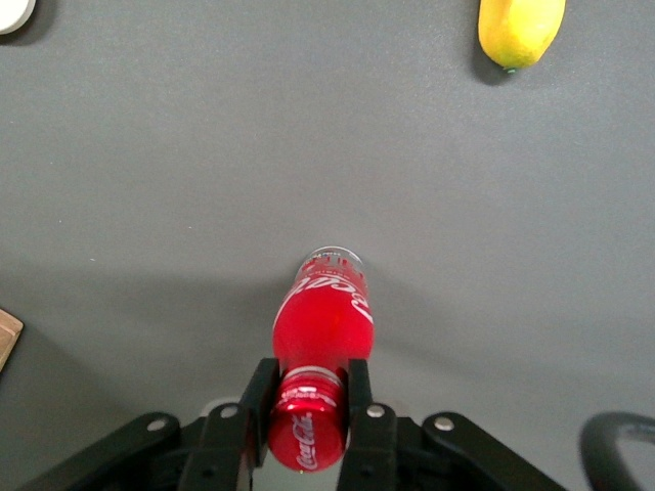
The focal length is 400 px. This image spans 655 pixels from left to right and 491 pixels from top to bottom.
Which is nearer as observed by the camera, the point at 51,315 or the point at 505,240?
the point at 505,240

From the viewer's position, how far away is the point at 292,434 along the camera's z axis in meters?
0.122

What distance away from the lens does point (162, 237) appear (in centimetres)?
30.5

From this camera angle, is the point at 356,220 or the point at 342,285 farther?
the point at 356,220

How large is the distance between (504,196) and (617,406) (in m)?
0.197

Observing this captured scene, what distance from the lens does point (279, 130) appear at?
11.34 inches

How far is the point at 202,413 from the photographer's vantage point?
1.081ft

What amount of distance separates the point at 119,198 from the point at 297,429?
0.833ft

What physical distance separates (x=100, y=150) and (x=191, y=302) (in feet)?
0.440

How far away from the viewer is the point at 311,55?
27.8 centimetres

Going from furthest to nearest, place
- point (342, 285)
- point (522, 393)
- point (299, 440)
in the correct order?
point (522, 393) → point (342, 285) → point (299, 440)

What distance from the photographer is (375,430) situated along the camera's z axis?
0.327 ft

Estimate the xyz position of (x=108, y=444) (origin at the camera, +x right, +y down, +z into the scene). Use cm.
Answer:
(-5.5, 4.9, 9.6)

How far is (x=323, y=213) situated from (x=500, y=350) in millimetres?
176

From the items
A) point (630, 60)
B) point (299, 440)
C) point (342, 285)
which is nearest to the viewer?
point (299, 440)

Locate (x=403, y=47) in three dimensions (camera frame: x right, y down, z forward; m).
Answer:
(0.050, -0.139, 0.275)

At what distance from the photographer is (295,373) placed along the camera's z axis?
0.447ft

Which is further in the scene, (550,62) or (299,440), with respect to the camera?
(550,62)

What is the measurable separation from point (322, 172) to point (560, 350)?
23.2 cm

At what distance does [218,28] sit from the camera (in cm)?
27.8

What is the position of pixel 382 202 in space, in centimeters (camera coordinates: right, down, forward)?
(3.7, -3.3, 29.4)

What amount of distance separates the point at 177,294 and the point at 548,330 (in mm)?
293

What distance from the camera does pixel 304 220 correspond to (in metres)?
0.298
